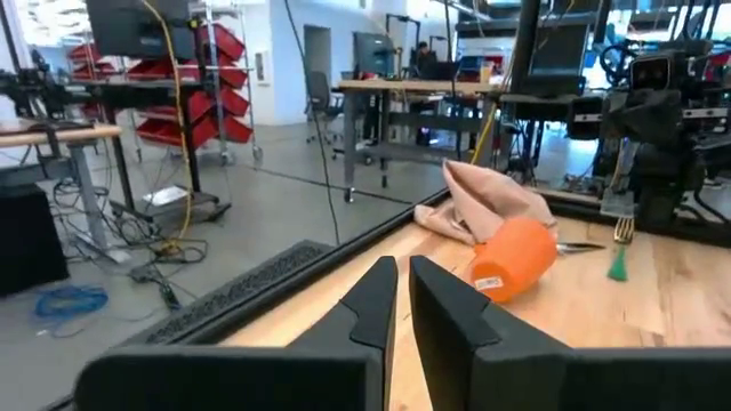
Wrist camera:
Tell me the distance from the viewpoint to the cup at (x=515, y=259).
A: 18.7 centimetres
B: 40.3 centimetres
B
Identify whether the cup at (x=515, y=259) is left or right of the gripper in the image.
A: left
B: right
B
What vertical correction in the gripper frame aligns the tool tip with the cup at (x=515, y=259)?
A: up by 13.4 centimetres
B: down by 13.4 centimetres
B
